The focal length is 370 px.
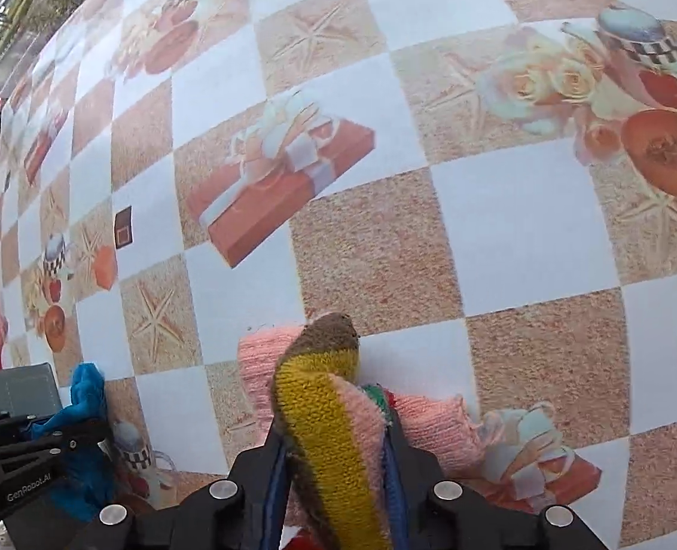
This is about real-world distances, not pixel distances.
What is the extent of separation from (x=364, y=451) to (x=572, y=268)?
11.8 centimetres

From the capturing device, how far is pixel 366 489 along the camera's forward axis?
0.09 metres

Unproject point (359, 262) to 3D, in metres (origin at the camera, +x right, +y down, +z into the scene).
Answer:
(0.010, -0.006, 0.174)

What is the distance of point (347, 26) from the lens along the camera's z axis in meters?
0.18

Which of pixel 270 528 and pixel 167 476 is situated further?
pixel 167 476

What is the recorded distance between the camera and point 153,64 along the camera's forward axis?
243 mm

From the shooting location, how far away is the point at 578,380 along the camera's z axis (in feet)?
0.44

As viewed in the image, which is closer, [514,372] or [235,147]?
[514,372]

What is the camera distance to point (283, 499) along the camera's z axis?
0.258 feet

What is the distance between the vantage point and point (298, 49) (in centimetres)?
19.2

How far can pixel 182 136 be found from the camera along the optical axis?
223 millimetres

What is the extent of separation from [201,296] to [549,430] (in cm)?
20.1

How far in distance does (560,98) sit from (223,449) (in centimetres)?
27.0

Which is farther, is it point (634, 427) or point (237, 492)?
point (634, 427)

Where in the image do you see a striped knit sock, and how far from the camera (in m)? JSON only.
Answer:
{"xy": [334, 448], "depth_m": 0.086}

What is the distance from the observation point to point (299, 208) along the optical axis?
0.19 metres

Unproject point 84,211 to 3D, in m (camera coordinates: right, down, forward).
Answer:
(-0.224, -0.064, 0.268)

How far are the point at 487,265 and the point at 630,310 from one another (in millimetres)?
71
